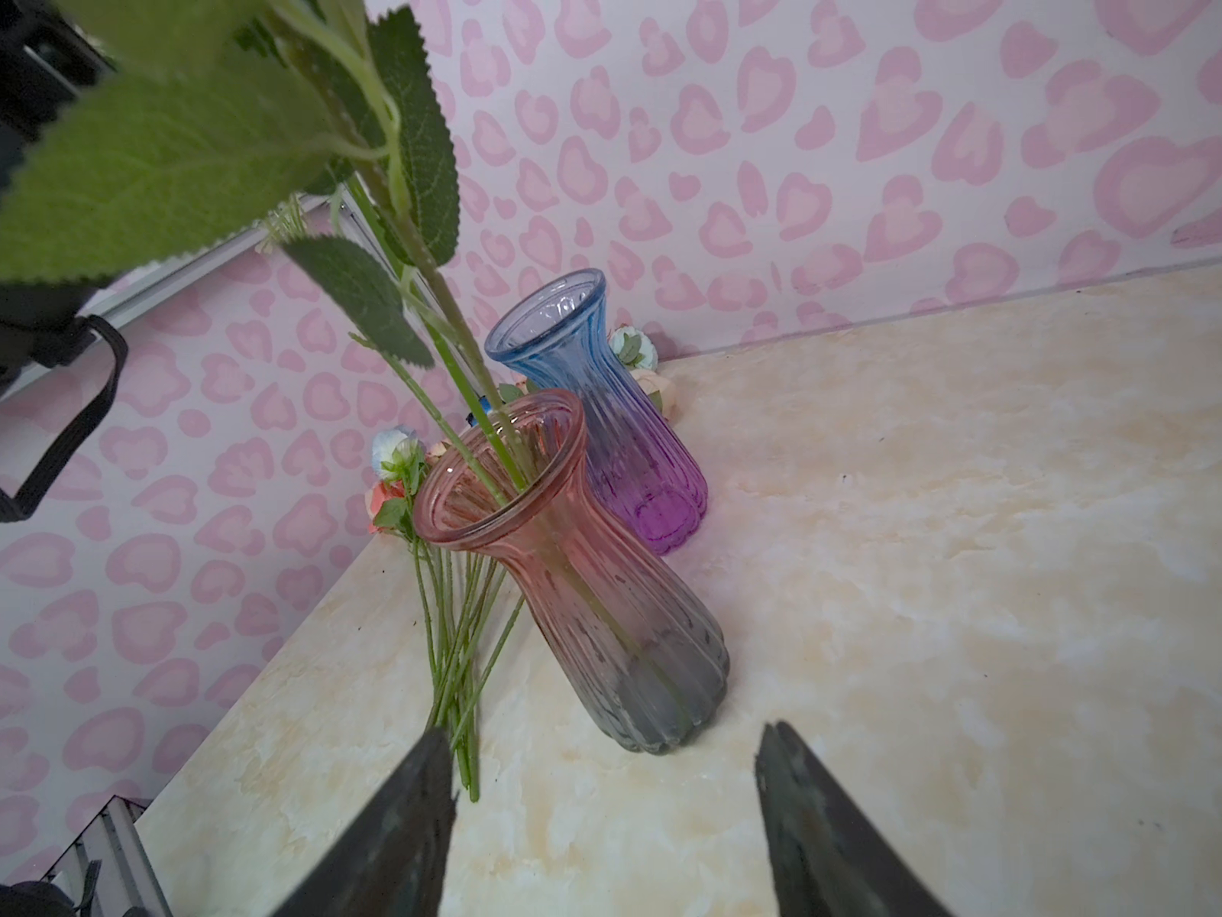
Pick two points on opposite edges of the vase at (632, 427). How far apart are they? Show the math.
True size ≈ 23.0 cm
Edges: (530, 295), (702, 517)
Size in the image = √((702 − 530)² + (517 − 295)²) = 281 px
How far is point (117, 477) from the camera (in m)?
0.621
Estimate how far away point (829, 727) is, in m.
0.301
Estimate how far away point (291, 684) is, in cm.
60.2
